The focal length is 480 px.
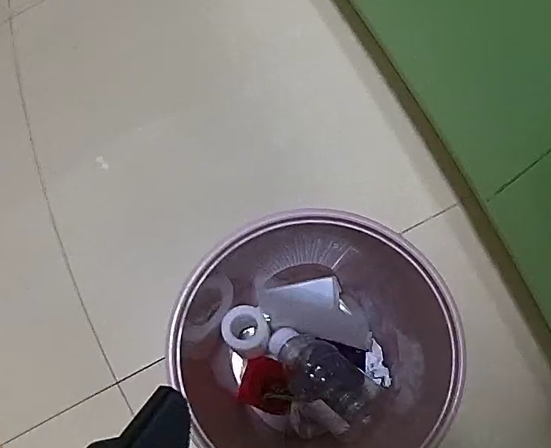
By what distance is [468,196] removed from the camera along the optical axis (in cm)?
56.7

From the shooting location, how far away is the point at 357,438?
392 millimetres

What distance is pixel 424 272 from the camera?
0.334 meters

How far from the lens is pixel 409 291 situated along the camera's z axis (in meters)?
0.364

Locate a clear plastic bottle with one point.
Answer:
(321, 371)

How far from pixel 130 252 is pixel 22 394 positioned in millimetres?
222

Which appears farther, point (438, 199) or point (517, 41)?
point (438, 199)

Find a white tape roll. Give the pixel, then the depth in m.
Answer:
(246, 328), 0.462 m

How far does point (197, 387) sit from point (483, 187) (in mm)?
358

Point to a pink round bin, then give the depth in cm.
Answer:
(423, 296), 34.7 cm

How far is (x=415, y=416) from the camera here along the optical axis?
34.4cm

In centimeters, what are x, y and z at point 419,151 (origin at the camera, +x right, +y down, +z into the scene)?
(17.8, -9.3, 58.3)

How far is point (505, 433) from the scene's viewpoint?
48.2 cm

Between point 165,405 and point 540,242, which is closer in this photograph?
point 165,405

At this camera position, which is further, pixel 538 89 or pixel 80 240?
pixel 80 240

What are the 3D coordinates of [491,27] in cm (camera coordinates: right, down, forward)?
(17.6, -17.2, 35.9)

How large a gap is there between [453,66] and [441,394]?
0.313 m

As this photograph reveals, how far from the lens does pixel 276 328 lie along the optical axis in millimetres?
462

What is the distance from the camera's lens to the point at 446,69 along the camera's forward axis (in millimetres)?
458

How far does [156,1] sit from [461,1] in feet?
1.495
